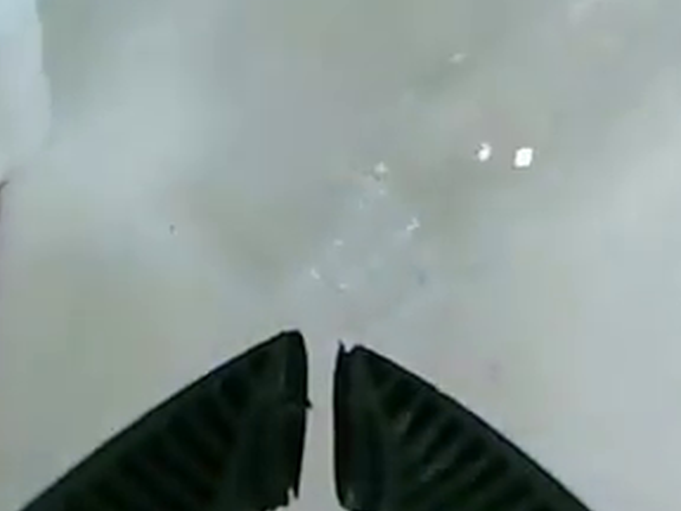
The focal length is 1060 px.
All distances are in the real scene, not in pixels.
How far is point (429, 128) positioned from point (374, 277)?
30mm

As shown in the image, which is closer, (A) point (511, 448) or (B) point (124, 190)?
(A) point (511, 448)

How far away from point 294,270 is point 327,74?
0.037 m

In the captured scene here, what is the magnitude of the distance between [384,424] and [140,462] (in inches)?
1.10

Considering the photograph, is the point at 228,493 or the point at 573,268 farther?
the point at 573,268

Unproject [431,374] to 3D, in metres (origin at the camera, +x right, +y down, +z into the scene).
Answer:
(0.015, 0.020, 0.175)

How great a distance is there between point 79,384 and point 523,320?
74mm

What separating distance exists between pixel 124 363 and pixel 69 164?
34mm

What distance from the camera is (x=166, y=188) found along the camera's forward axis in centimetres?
17.5

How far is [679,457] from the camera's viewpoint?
0.180 m

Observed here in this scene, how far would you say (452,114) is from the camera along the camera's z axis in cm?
19.2

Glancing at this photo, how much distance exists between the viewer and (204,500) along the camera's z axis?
0.109 m

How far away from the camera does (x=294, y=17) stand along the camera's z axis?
0.191 meters

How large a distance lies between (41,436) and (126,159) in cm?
4.6

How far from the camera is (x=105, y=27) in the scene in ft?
0.597

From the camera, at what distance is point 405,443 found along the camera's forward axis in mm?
119

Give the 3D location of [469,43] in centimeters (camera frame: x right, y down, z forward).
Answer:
(2.4, -3.9, 19.7)

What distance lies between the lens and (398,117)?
18.9 cm

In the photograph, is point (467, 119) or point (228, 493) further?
point (467, 119)

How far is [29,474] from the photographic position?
0.156m

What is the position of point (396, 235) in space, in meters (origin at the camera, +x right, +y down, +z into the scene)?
(0.010, -0.003, 0.182)
